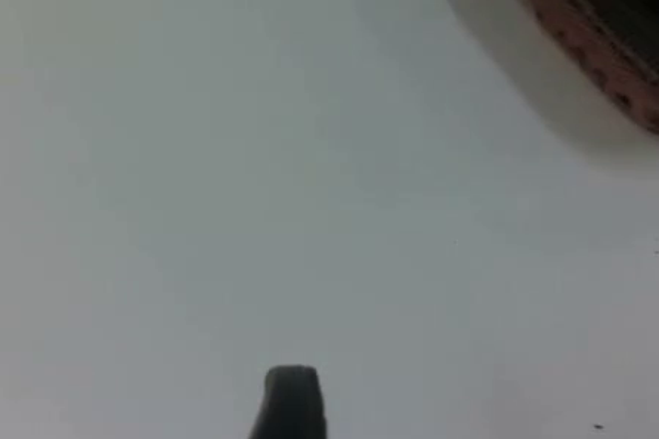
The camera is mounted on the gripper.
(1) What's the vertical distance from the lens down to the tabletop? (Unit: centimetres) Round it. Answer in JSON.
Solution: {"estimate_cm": 39}
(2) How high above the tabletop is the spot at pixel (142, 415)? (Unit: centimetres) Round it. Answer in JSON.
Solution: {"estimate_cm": 0}
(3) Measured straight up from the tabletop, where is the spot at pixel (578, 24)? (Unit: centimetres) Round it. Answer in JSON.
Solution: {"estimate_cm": 6}
